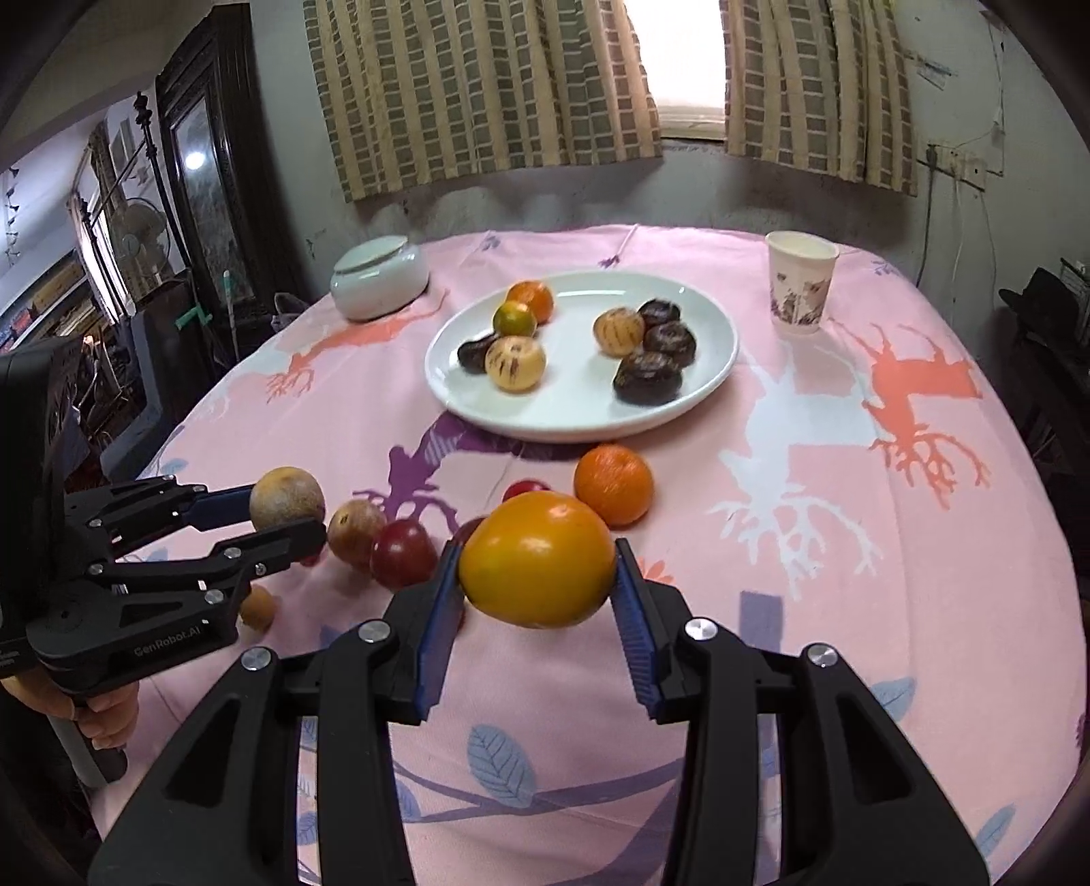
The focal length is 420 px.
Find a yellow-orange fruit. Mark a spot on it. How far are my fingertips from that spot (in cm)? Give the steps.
Where the fingertips would meet: pixel (542, 560), depth ~ 12.9 cm
Yellow-orange fruit: pixel (539, 559), depth ~ 9.6 cm
Forward = object depth - fingertip depth = 9.6 - 12.9 = -3.3 cm
Right of the fingertips ~ -0.1 cm
Down from the fingertips ~ -0.9 cm
Straight-line distance = sqrt(forward**2 + right**2 + down**2) = sqrt((-3.3)**2 + (-0.1)**2 + (-0.9)**2) = 3.4 cm
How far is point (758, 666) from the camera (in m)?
0.066
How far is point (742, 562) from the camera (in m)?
0.194
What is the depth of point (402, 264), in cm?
48.1
